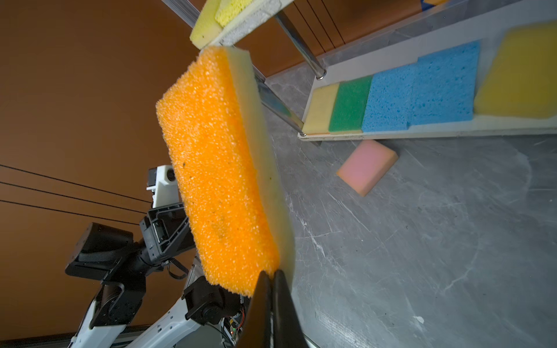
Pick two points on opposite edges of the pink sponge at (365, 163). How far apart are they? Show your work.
Physical size ~ 7.4 cm
Edge pixels: (353, 152), (381, 177)
Size in pixels = sqrt((381 - 353)**2 + (177 - 152)**2) = 38 px
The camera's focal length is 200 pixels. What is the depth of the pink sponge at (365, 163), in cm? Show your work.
Distance from the camera = focal length * physical size / size in pixels = 200 * 7.4 / 38 = 38.9 cm
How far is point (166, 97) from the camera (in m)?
0.119
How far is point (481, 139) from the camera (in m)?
0.312
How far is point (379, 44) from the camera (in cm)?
52.1
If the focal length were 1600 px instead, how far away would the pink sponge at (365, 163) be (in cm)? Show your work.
Distance from the camera = focal length * physical size / size in pixels = 1600 * 7.4 / 38 = 311.6 cm
